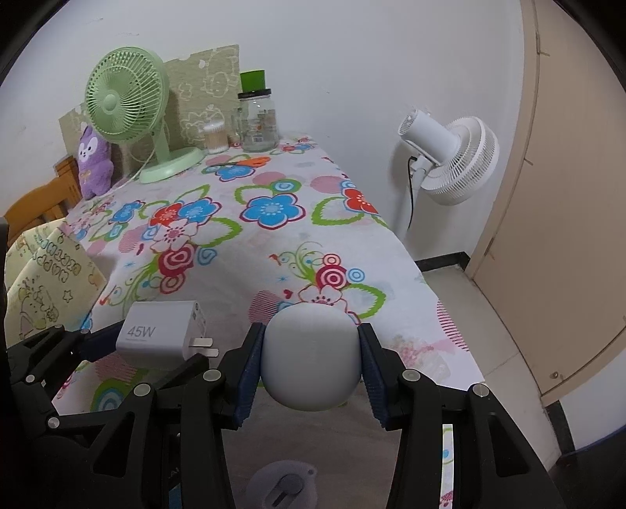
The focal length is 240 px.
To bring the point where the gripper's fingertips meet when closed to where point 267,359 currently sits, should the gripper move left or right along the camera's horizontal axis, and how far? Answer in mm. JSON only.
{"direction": "left", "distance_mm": 20}

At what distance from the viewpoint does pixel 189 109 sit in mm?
463

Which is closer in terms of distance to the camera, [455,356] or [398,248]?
[455,356]

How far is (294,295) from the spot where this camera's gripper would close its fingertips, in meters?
0.068

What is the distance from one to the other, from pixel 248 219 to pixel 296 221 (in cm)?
5.7

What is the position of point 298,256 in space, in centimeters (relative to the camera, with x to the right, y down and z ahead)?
(-1.1, -1.1, 22.7)

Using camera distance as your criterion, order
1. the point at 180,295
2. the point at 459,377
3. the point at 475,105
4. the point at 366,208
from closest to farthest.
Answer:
the point at 459,377 < the point at 180,295 < the point at 366,208 < the point at 475,105

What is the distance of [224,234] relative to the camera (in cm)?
25.7

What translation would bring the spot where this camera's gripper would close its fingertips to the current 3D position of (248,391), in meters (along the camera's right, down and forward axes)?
(-0.024, 0.009, -0.051)

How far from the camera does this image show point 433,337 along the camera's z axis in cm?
16.0

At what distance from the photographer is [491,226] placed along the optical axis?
91.1cm

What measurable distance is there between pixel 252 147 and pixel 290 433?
504 millimetres

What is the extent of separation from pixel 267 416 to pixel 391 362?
3.54 inches

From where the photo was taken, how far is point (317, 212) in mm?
280

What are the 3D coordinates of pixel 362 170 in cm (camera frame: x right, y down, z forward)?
(16.2, -30.8, 70.1)

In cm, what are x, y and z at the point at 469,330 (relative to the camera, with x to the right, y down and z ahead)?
(74.0, 29.1, 92.1)

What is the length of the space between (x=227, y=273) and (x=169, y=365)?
0.108m

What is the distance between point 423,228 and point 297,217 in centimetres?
86.1

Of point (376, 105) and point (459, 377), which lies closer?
point (459, 377)

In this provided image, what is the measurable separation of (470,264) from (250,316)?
130.7 cm

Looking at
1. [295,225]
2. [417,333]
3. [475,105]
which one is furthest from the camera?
[475,105]

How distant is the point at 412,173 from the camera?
576 millimetres

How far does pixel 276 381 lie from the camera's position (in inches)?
3.72

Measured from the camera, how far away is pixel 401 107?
0.564m

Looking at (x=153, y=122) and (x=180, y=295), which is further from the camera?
(x=153, y=122)

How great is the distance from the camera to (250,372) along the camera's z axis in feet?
0.280

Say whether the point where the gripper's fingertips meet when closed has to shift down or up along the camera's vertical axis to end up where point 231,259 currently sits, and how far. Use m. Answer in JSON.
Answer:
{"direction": "up", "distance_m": 0.046}
